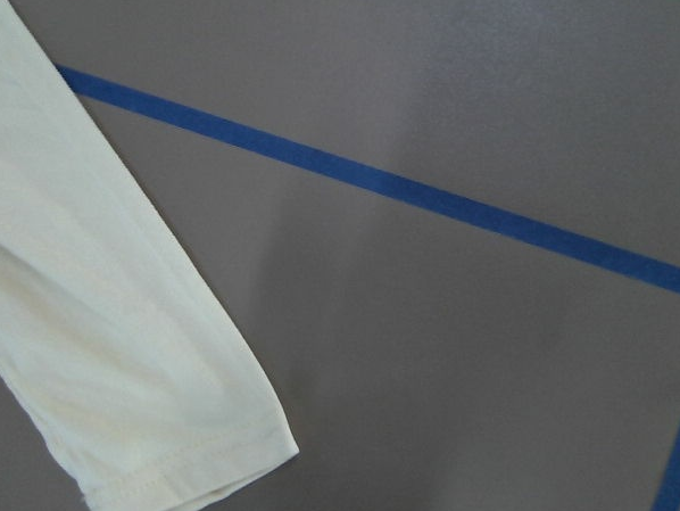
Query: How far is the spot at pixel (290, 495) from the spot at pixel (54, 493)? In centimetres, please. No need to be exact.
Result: roughly 11 cm
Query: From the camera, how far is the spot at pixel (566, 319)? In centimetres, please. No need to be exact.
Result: 22 cm.
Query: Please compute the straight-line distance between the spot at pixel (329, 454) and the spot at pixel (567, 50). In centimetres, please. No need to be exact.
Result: The distance is about 20 cm.
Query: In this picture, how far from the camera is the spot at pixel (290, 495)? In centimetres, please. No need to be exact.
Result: The spot at pixel (290, 495) sits about 22 cm away.
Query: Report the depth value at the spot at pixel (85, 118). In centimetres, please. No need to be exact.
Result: Maybe 24 cm.
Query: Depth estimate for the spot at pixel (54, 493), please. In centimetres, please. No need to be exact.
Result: Maybe 23 cm.
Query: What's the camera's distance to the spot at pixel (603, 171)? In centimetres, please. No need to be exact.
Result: 22 cm.
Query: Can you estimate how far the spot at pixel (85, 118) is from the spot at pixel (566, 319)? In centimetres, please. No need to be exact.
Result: About 23 cm apart.
